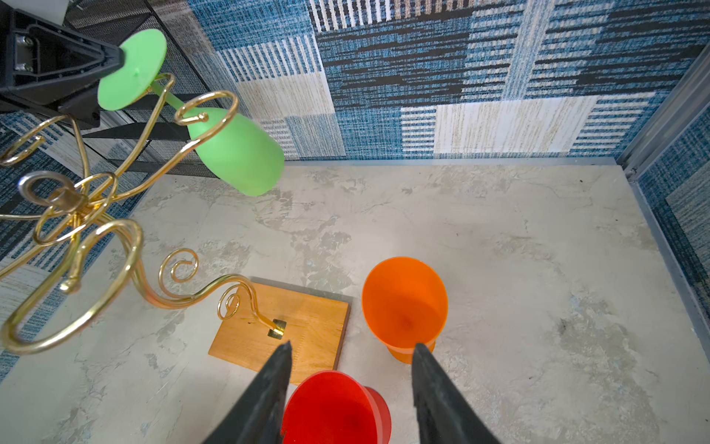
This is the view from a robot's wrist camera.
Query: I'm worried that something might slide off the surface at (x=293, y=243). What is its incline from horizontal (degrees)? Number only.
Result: 0
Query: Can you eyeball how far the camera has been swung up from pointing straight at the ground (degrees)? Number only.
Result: 36
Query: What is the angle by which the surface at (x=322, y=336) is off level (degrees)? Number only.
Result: 2
